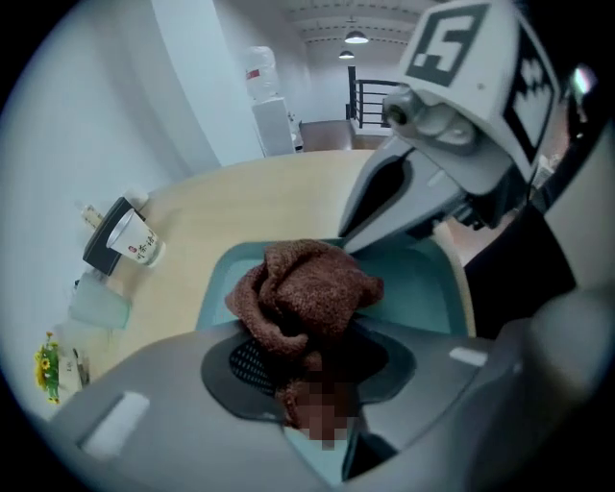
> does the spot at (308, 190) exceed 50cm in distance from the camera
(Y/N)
N
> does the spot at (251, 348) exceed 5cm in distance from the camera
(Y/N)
Y
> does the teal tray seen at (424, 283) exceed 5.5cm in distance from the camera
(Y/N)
Y
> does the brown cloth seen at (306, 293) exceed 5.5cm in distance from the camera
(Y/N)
Y
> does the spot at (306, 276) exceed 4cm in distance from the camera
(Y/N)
Y
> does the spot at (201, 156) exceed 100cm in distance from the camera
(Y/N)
N
